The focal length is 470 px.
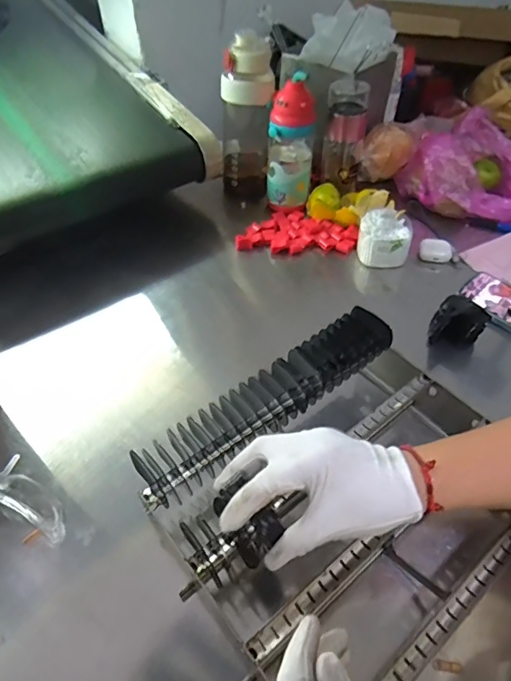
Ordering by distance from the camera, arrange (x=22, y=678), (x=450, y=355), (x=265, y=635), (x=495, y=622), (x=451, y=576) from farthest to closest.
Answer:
(x=450, y=355)
(x=495, y=622)
(x=451, y=576)
(x=22, y=678)
(x=265, y=635)

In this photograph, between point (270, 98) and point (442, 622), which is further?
point (270, 98)

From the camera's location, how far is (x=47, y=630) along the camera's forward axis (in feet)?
1.328

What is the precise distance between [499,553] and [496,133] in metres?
0.775

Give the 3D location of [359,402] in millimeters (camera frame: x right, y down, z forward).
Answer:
(140, 83, 632)

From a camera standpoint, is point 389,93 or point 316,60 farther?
point 389,93

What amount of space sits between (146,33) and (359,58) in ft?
1.268

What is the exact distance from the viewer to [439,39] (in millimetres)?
958

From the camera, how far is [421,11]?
970mm

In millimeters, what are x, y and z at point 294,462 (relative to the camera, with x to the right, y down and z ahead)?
(28, 89, 345)

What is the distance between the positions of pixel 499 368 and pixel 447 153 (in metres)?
0.678

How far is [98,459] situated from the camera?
1.685 feet

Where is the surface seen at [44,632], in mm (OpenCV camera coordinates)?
(-181, 250, 403)

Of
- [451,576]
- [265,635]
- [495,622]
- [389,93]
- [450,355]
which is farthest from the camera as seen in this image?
[389,93]

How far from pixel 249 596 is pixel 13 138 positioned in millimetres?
691

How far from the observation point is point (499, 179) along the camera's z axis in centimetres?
85.3

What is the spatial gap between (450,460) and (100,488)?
0.344 metres

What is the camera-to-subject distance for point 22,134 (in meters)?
0.701

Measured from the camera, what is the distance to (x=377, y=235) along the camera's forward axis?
695mm

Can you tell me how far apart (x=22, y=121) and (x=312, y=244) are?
485mm

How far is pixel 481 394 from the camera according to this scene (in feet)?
4.181

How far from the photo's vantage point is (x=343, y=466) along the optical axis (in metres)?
0.340

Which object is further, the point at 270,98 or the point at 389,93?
the point at 389,93
